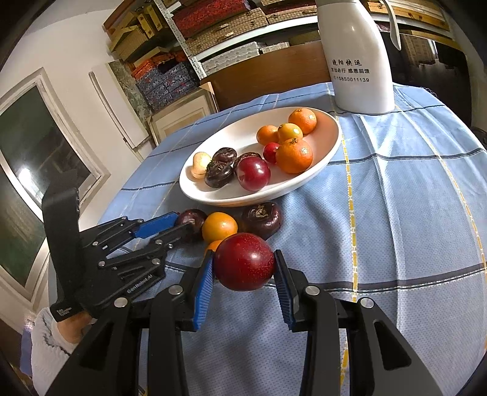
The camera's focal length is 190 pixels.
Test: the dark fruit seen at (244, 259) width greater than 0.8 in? yep
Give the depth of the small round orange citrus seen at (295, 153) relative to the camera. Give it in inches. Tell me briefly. Around 7.9 in.
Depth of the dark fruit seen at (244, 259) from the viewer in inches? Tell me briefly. 4.0 in.
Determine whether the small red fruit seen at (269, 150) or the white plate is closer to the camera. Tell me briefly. It's the small red fruit.
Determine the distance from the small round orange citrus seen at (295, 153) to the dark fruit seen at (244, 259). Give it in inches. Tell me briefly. Looks like 5.8 in.
